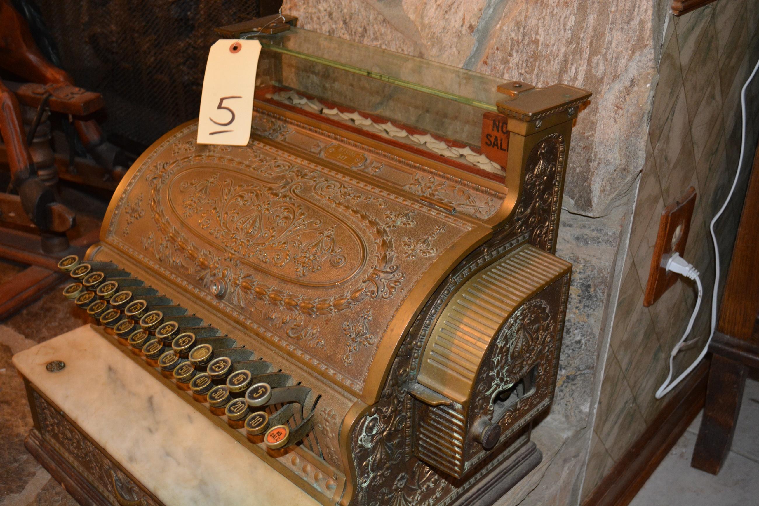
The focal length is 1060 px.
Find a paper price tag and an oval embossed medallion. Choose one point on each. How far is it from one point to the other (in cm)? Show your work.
Paper price tag: pixel (228, 92), depth ~ 117.8 cm
Oval embossed medallion: pixel (268, 224), depth ~ 111.8 cm
Offset across the image ~ 15.6 cm
Depth offset = 117.8 - 111.8 = 6.0 cm
Total distance = sqrt(offset across the image**2 + depth offset**2) = sqrt(15.6**2 + 6.0**2) = 16.7 cm
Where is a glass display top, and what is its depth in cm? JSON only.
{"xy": [387, 66], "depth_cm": 116.6}
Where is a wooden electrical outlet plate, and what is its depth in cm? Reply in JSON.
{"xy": [668, 244], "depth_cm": 127.5}
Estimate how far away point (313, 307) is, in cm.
105.1
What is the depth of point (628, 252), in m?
1.192
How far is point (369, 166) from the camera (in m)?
1.140
